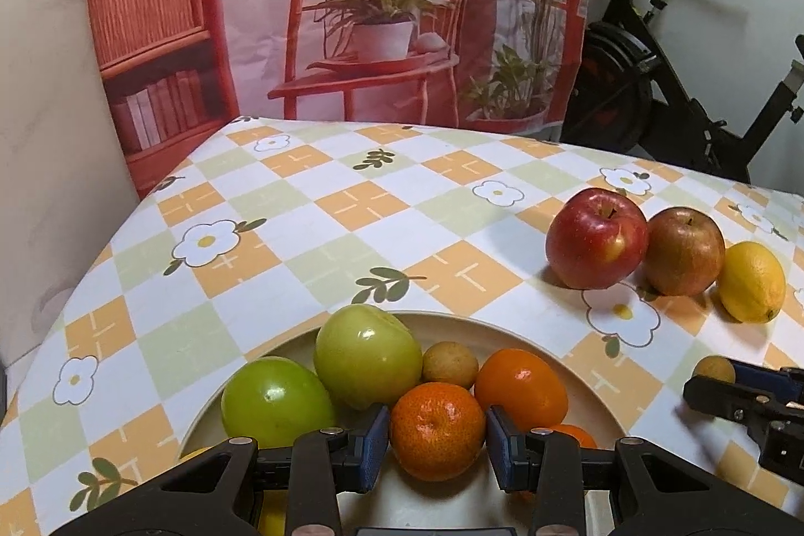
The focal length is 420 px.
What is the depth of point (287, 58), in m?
0.60
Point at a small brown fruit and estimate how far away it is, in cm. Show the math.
Position in the image: (449, 363)
Edge pixels: (422, 359), (478, 368)
Apparent size = √((478 - 422)² + (368 - 359)²) = 57 px
True size ≈ 2.4 cm
Depth = focal length · true size / apparent size = 420 · 2.4 / 57 = 17.7 cm
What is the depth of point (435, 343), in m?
0.19
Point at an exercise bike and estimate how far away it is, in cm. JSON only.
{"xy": [679, 124], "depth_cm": 100.6}
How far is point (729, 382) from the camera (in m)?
0.18
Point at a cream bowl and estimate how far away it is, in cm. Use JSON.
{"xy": [591, 403], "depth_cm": 17.4}
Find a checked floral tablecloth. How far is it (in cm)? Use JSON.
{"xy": [344, 202], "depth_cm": 31.4}
